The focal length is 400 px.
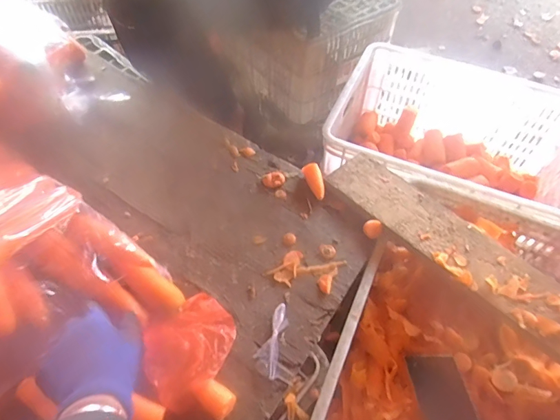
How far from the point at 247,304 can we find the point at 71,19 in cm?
108.4

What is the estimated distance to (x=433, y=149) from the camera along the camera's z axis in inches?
38.36

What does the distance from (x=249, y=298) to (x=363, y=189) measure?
25.6cm

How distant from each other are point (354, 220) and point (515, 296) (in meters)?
0.250

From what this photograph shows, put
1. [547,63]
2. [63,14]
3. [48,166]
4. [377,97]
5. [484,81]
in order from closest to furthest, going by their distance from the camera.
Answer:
1. [48,166]
2. [484,81]
3. [377,97]
4. [63,14]
5. [547,63]

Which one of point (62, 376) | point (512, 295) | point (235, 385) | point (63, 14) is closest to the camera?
point (62, 376)

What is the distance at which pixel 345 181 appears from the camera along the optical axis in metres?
0.665

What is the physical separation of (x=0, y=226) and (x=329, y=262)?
42.2 centimetres

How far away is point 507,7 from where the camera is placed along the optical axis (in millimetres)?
1542

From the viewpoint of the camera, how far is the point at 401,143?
3.433 ft

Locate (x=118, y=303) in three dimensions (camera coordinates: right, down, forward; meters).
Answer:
(-0.201, 0.116, 0.507)

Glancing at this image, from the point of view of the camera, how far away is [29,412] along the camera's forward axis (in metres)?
0.467

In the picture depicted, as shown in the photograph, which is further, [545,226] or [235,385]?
[545,226]

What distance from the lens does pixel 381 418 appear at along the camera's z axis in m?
0.542

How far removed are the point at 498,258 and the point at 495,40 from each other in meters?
1.174

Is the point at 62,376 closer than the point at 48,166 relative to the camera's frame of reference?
Yes

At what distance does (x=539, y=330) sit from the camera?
0.527 metres

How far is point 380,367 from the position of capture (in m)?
0.581

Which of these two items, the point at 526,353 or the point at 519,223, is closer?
the point at 526,353

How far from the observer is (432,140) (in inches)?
38.88

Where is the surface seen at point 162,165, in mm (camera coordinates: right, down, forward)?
(-197, -74, 680)

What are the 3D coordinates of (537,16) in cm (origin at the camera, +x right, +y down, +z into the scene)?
(100.9, -75.6, 153.5)

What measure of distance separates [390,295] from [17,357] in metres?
0.514
